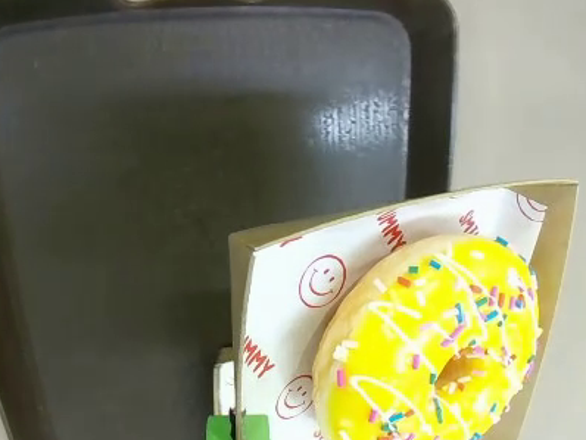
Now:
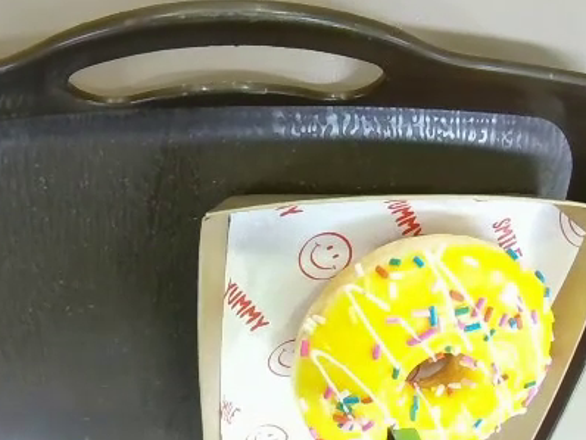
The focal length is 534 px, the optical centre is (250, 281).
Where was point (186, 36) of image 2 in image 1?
out of view
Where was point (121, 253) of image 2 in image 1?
[132, 98]
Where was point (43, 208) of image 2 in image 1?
[86, 68]
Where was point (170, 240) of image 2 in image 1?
[162, 88]
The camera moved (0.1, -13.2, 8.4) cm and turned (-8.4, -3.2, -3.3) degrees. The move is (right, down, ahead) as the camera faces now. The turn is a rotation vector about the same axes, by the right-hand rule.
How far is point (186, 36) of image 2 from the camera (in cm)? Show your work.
Same point in image 1: out of view, so can't triangulate
Depth ≈ 11.4 cm
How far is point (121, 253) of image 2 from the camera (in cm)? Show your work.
Same point in image 1: (132, 98)
Lens distortion: too large to triangulate
Depth ≈ 17.4 cm
